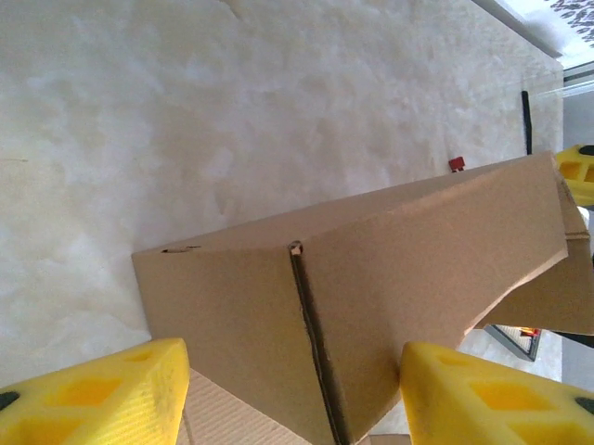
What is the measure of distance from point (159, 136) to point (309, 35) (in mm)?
143

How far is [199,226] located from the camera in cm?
22.1

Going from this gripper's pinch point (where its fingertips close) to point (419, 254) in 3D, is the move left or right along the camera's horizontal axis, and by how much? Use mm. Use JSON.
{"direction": "right", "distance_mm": 35}

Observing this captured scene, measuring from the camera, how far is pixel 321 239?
0.273ft

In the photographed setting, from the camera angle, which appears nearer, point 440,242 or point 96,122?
point 440,242

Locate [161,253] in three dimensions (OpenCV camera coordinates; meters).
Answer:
(-0.056, 0.012, 0.160)

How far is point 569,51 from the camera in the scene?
0.563m

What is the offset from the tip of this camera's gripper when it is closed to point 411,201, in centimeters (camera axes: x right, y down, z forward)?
(3.4, -4.1, 1.1)

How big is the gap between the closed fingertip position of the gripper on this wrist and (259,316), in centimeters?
1.4

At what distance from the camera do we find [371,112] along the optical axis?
0.312 meters

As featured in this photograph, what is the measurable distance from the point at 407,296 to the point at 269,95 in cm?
19.3

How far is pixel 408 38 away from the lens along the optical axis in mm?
342

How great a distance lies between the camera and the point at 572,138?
2.091 feet

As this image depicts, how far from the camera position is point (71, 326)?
0.181 meters

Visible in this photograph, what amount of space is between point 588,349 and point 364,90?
2.063 feet

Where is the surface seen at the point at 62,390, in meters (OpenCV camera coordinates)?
(-0.043, 0.031, 0.068)

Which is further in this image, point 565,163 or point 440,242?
point 565,163

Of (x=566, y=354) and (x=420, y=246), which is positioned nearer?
(x=420, y=246)

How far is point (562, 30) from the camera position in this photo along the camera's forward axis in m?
0.509

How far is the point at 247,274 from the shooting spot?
9.9 centimetres

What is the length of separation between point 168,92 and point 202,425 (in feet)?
0.659

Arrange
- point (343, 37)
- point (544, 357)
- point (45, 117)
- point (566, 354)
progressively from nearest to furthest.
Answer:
point (45, 117), point (343, 37), point (544, 357), point (566, 354)

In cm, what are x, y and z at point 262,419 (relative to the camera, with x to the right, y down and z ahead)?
(-2.0, 13.3, 24.8)

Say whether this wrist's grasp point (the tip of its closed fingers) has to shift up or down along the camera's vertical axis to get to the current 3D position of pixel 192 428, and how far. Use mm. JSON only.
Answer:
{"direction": "down", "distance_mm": 89}

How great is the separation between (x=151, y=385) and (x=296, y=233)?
0.163 ft

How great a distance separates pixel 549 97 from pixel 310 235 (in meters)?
0.635

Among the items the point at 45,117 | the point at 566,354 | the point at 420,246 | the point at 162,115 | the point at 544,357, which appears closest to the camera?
the point at 420,246
